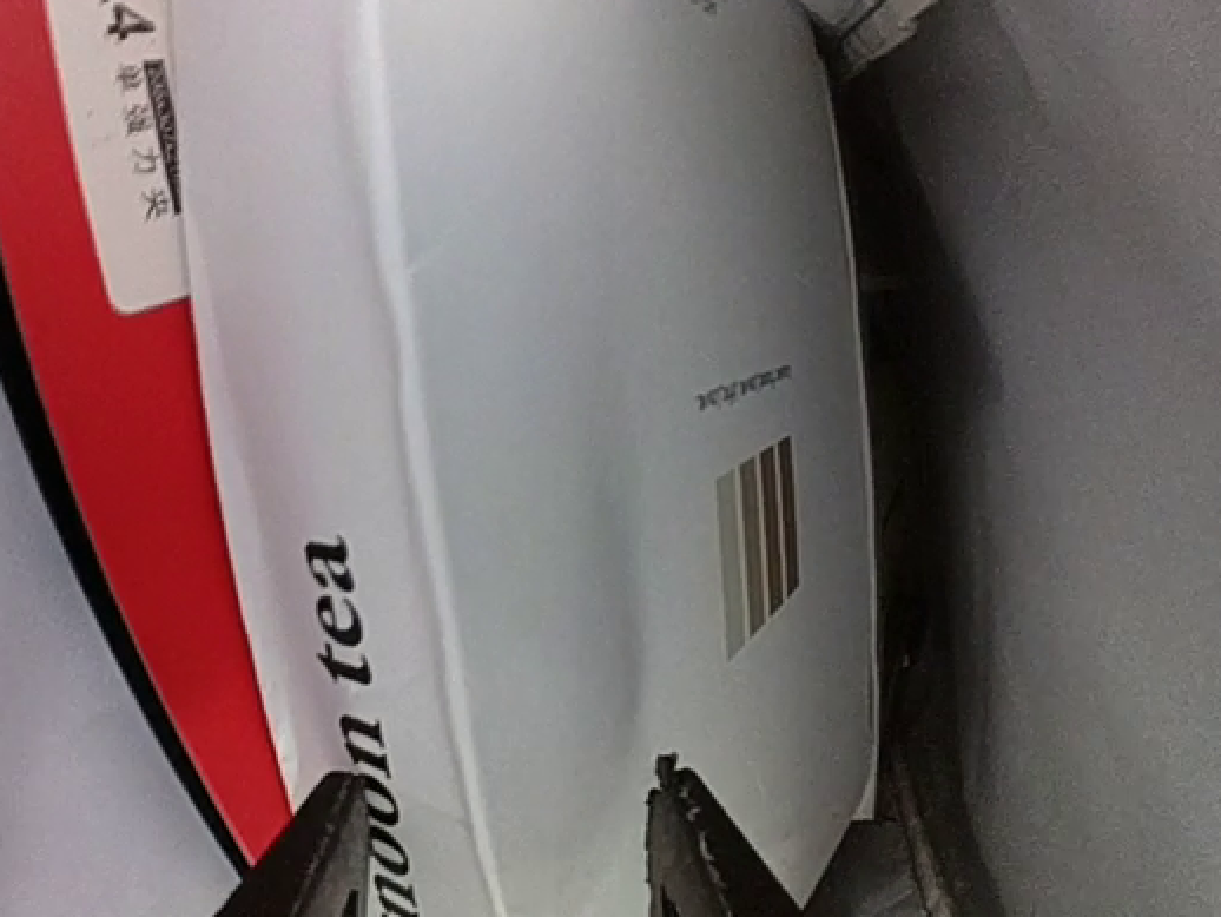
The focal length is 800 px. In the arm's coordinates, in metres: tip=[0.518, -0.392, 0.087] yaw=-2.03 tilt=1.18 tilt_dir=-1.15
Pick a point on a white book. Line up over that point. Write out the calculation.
White book: at (522, 276)
Spot straight below the gripper: (522, 799)
Gap right in the image ≈ -0.024 m
Gap up in the image ≈ 0.058 m
Image right, in the arm's axes = (cos(yaw), sin(yaw)) = (cos(-2.03), sin(-2.03)) = (-0.443, -0.896)
Image up, in the arm's axes = (-sin(yaw), cos(yaw)) = (0.896, -0.443)
Move = gap right × image right + gap up × image up = -0.024 × (-0.443, -0.896) + 0.058 × (0.896, -0.443) = (0.063, -0.004) m
Target = tip + move = (0.518, -0.392) + (0.063, -0.004) = (0.581, -0.396) m
Length of the move = √(0.063² + (-0.004)²) = 0.063 m
Lined up before the move (within 0.02 m)? 0.063 ≥ 0.02, so no
